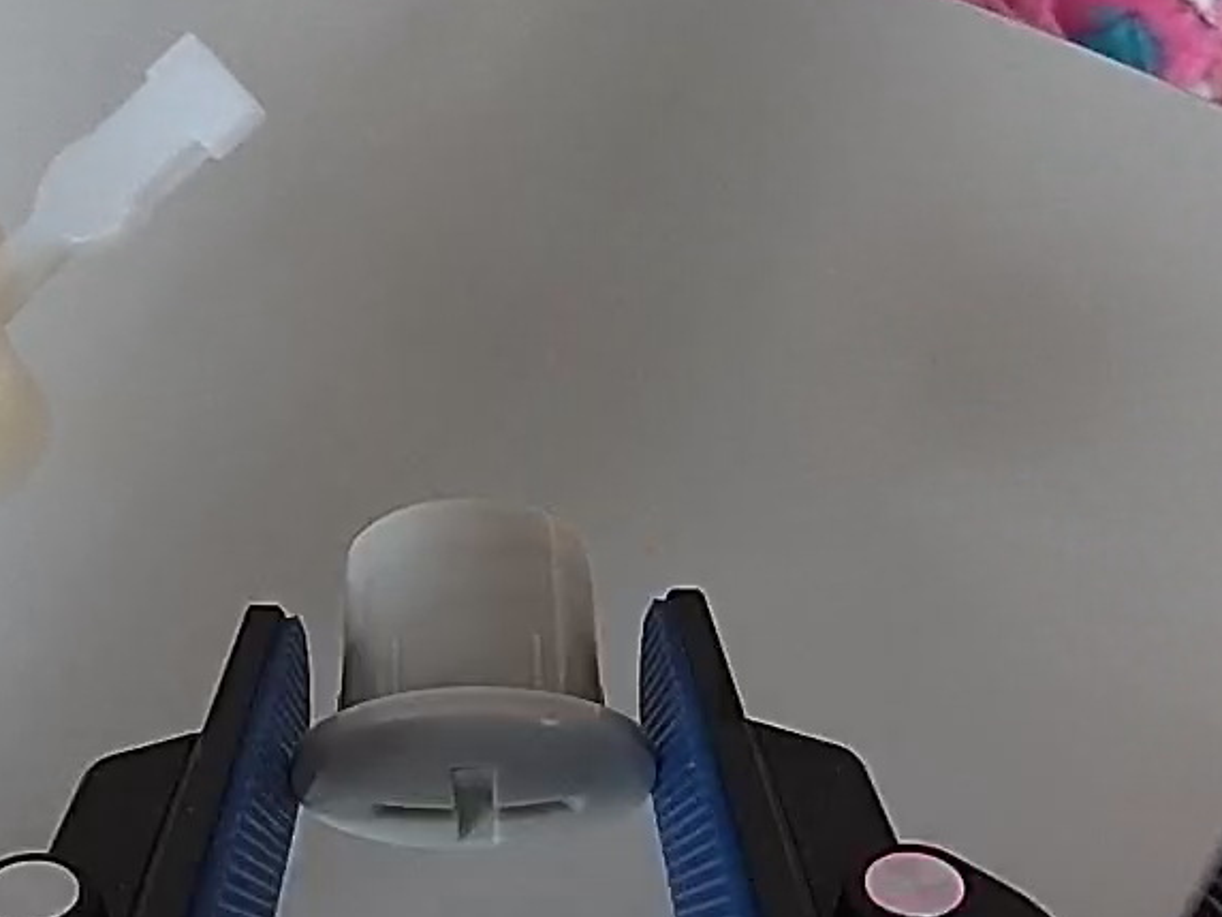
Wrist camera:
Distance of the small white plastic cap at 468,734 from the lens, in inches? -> Roughly 4.0 inches
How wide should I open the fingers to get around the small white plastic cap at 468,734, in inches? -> Roughly 1.0 inches
